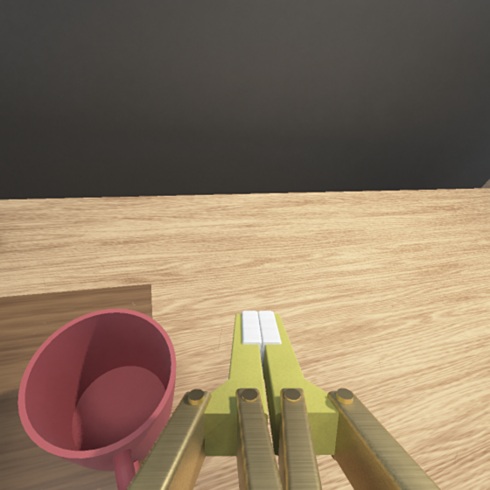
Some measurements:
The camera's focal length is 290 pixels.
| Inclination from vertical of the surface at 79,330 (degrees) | 0 |
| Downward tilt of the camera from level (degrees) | 46 |
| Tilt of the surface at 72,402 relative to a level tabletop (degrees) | 86 |
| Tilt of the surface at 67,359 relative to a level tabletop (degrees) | 89 |
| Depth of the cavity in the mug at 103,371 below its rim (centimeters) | 9.3 |
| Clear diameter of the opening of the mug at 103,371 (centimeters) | 7.9 |
